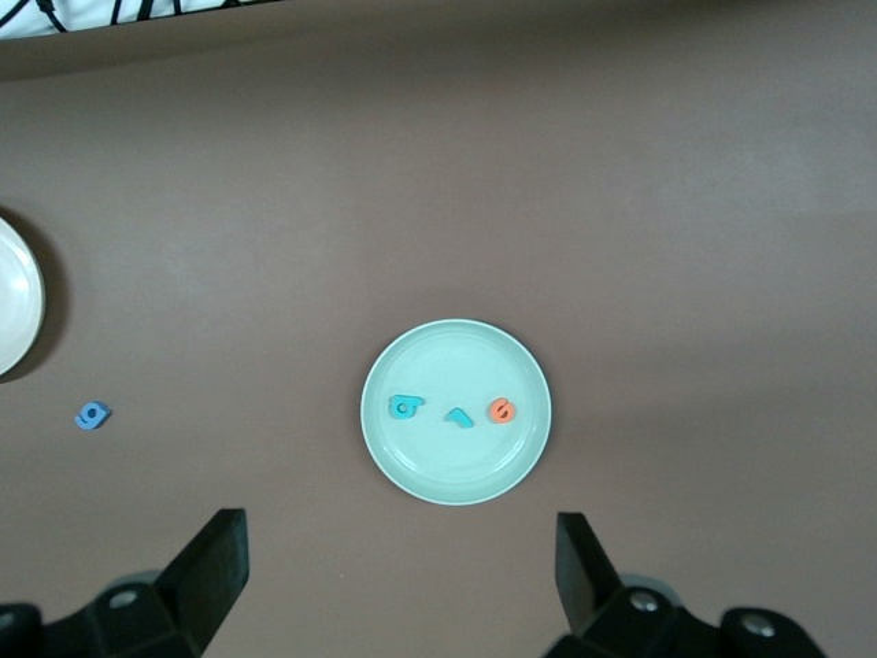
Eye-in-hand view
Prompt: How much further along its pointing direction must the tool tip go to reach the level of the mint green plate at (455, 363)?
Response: About 40.9 cm, forward only.

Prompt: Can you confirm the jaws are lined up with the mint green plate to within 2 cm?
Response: no

